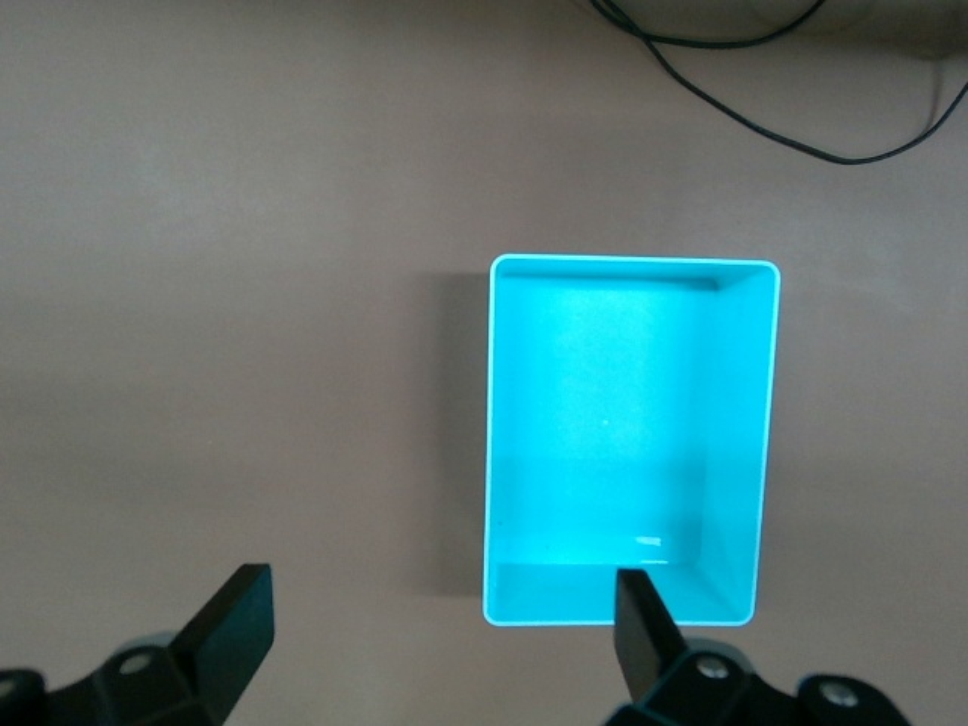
The bin seen at (760,437): still ahead of the fingertips after they advance 0.19 meters in the direction they face?
=> Yes.
can u tell if the bin seen at (760,437) is left or right of gripper
=> right
